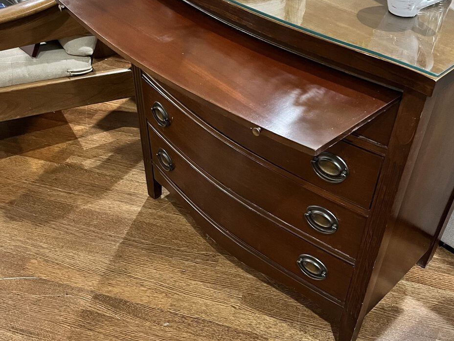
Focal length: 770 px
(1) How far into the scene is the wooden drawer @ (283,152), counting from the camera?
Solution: Approx. 54.1 inches
